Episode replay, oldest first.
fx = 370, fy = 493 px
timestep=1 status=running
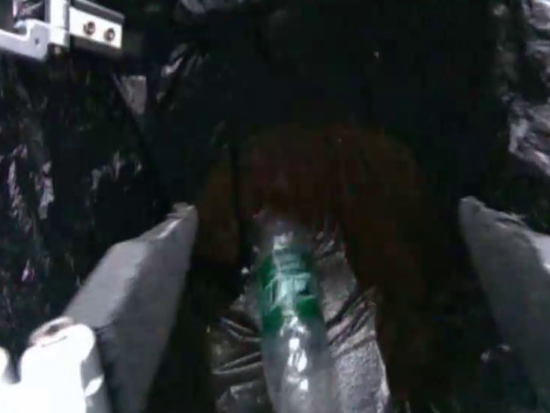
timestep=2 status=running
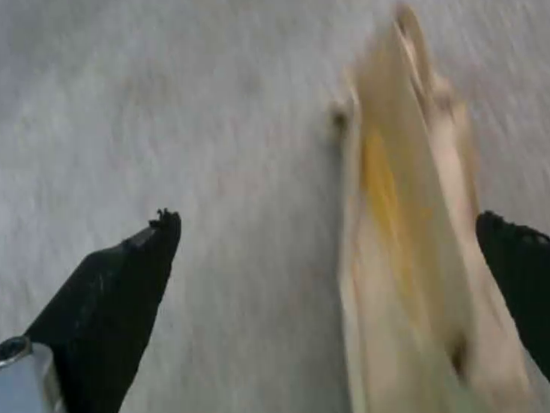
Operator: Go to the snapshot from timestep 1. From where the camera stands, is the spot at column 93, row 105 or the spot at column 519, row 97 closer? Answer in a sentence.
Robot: The spot at column 519, row 97 sits closer.
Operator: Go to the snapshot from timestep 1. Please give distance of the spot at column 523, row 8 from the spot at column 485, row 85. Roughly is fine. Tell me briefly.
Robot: About 4 cm apart.
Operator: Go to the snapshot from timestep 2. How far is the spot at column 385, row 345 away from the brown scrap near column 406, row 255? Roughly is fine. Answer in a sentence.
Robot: It's about 3 cm.
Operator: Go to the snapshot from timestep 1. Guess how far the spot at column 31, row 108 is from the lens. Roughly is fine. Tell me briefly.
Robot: Maybe 21 cm.
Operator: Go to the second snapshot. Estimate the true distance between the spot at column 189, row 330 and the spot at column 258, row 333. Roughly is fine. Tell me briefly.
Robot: 4 cm
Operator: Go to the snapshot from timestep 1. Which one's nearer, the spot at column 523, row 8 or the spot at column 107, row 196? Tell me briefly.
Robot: Closer: the spot at column 523, row 8
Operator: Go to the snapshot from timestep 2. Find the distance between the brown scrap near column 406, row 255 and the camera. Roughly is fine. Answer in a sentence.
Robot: The brown scrap near column 406, row 255 sits about 16 cm away.
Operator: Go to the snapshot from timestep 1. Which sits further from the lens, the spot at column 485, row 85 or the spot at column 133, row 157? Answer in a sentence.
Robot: The spot at column 133, row 157, it's more distant.
